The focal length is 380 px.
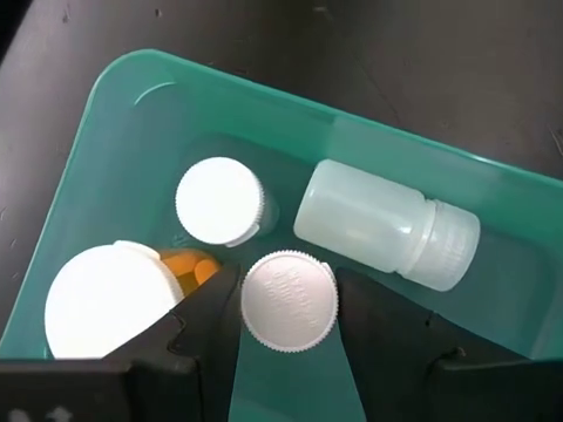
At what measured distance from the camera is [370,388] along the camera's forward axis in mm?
83

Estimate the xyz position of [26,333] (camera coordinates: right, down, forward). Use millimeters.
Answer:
(-83, 40, 117)

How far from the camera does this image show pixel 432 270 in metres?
0.135

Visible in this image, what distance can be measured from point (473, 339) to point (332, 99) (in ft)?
0.406

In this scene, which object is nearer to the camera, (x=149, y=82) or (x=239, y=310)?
(x=239, y=310)

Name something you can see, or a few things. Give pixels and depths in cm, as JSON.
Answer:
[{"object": "white-capped orange medicine bottle", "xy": [286, 300], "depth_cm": 9.9}]

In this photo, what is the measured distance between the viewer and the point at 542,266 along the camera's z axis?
0.153 metres

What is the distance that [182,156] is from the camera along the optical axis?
0.174 meters

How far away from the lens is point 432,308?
0.158m

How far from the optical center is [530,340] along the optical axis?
0.501 feet

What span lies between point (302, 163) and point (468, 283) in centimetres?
8.3

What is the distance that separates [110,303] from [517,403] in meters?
0.095

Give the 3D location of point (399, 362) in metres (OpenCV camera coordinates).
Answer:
(0.021, 0.028, 0.070)

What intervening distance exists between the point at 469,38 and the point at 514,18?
0.059 feet

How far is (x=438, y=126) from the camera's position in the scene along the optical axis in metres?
0.161

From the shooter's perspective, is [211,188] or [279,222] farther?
[279,222]

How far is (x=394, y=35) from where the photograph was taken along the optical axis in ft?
0.544

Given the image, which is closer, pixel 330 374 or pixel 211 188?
pixel 211 188
